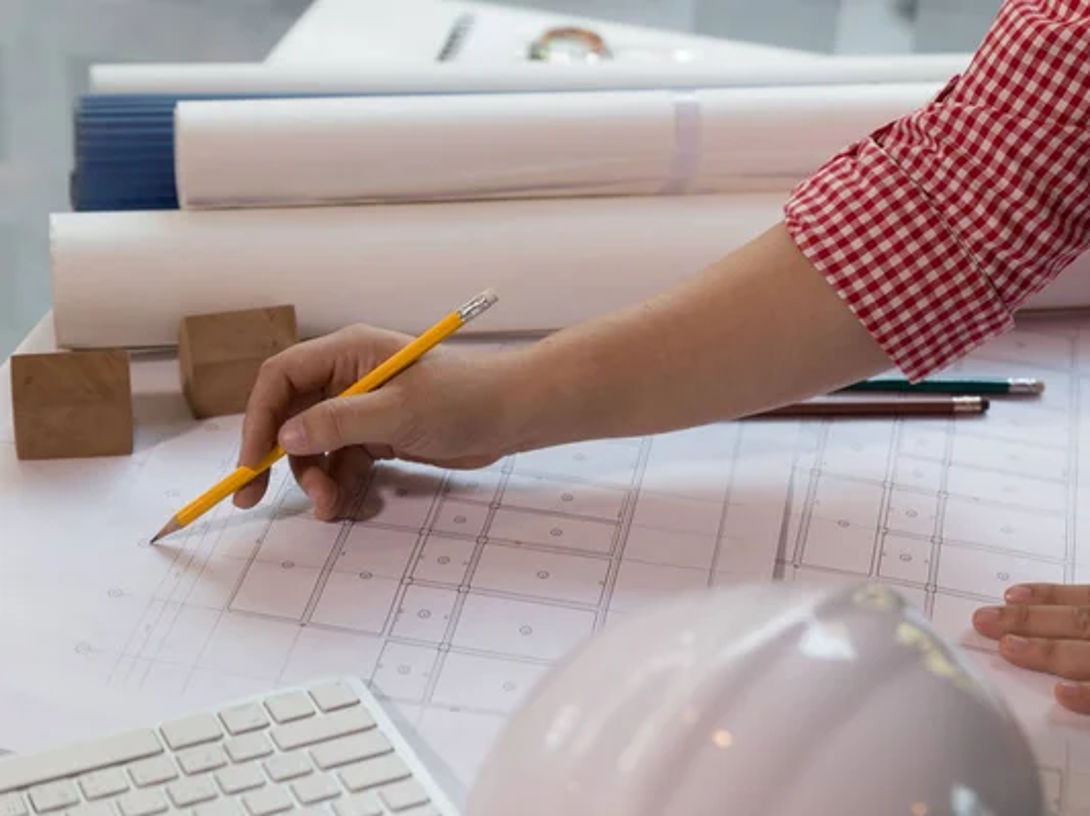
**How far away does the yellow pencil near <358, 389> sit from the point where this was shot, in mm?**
1156 mm

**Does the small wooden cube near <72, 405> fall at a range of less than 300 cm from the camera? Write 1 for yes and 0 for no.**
1

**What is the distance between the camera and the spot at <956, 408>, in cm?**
125.5 cm

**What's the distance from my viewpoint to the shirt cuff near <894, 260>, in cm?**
116.8 cm

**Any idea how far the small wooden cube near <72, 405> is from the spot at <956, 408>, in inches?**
16.9 in

